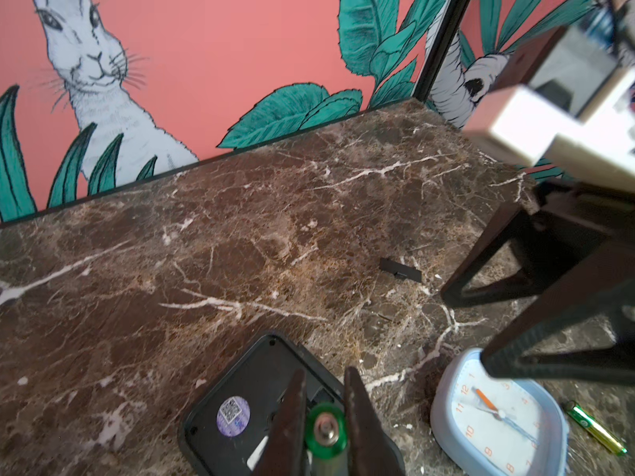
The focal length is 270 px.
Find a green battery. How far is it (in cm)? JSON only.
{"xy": [574, 410], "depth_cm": 26.7}
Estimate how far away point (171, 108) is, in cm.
36.0
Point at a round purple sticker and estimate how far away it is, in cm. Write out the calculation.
Location: (233, 417)
Edge pixels: (219, 409), (247, 423)
Apparent size = sqrt((247 - 219)**2 + (423 - 409)**2) = 31 px
True size ~ 2.3 cm
Distance = focal length * true size / apparent size = 270 * 2.3 / 31 = 20.0 cm
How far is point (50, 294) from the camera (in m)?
0.26
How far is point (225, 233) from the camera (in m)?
0.33
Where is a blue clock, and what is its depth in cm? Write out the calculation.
Location: (497, 420)
Edge pixels: (431, 412), (562, 412)
Apparent size = 562 - 431 = 131 px
True size ~ 10.8 cm
Distance = focal length * true size / apparent size = 270 * 10.8 / 131 = 22.3 cm
